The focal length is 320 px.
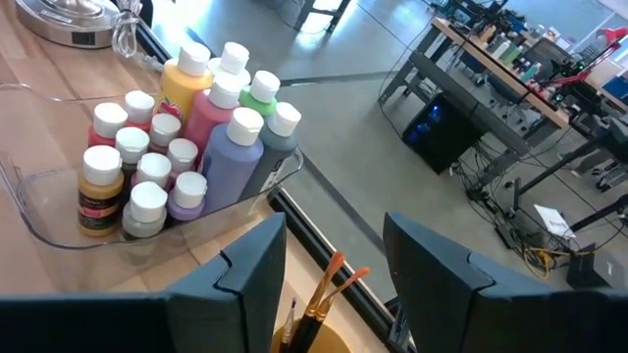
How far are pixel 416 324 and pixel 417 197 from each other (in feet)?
7.567

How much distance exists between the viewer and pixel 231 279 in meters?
0.062

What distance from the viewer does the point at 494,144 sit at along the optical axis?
8.634 feet

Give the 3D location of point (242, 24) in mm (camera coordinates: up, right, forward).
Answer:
(1282, -600, 2731)

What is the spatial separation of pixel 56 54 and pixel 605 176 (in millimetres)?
5638

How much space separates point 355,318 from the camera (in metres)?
0.398

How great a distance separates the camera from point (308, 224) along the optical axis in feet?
1.426

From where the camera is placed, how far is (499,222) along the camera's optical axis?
2.557 m

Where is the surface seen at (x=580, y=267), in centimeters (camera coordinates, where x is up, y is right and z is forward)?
(-74.9, 213.1, 252.1)

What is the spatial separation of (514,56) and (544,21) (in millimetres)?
2189

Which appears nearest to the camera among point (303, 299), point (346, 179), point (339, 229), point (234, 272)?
point (234, 272)

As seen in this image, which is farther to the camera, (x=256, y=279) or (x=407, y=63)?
(x=407, y=63)

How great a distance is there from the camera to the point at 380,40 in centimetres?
421.9

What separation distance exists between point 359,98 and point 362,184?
1.085 m

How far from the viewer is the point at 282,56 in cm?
267.8

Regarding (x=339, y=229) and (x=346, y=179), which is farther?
(x=346, y=179)

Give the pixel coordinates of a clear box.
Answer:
(39, 221)

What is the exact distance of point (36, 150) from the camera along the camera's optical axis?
342 millimetres
